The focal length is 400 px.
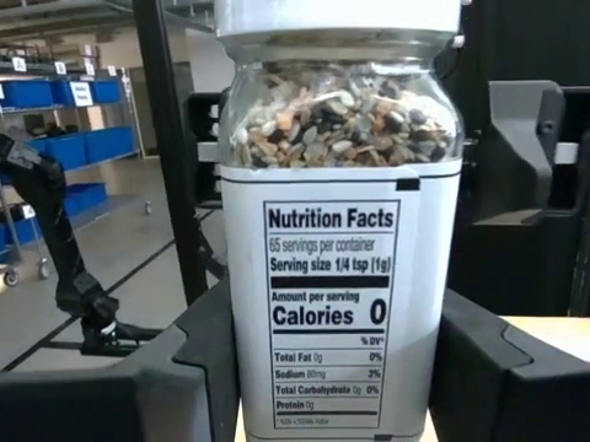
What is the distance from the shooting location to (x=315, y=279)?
0.072 m

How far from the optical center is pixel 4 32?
14.518ft

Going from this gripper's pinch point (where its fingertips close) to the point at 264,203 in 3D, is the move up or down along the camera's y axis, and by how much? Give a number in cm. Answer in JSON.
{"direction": "up", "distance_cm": 2.2}

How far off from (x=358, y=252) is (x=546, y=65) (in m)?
1.373

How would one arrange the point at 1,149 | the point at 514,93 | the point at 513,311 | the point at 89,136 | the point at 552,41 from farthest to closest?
the point at 89,136 → the point at 513,311 → the point at 552,41 → the point at 1,149 → the point at 514,93

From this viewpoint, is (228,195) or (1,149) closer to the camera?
(228,195)

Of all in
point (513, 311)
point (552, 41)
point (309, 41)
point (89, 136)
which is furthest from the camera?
point (89, 136)

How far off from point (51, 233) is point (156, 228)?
3910 mm

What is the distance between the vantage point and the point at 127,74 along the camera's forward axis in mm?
4712

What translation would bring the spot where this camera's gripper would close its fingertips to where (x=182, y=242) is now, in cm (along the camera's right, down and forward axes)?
(-20.6, 1.9, 58.1)

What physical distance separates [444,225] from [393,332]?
21mm

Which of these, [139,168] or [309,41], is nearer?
[309,41]

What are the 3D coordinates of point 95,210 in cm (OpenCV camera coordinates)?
(-230.2, -11.9, 454.0)

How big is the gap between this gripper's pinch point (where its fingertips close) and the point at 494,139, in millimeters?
95

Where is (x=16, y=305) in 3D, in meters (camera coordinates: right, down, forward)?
(-2.180, 0.660, 3.059)

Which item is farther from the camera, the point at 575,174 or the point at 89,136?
the point at 89,136

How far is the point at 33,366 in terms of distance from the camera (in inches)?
91.54

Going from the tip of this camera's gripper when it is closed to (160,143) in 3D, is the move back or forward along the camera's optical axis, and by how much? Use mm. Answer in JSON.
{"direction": "forward", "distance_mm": 530}

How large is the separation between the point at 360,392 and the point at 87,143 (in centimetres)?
493.9

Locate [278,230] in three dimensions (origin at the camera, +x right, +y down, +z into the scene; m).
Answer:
(-0.003, 0.002, 0.069)

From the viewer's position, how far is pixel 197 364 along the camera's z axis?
6.1 cm

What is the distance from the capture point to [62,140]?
4045mm

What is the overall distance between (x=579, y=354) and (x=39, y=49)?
557.9cm

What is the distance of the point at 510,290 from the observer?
1449mm

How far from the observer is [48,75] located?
3.980 meters

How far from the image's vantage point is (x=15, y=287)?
10.982 feet

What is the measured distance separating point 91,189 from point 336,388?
512.1cm
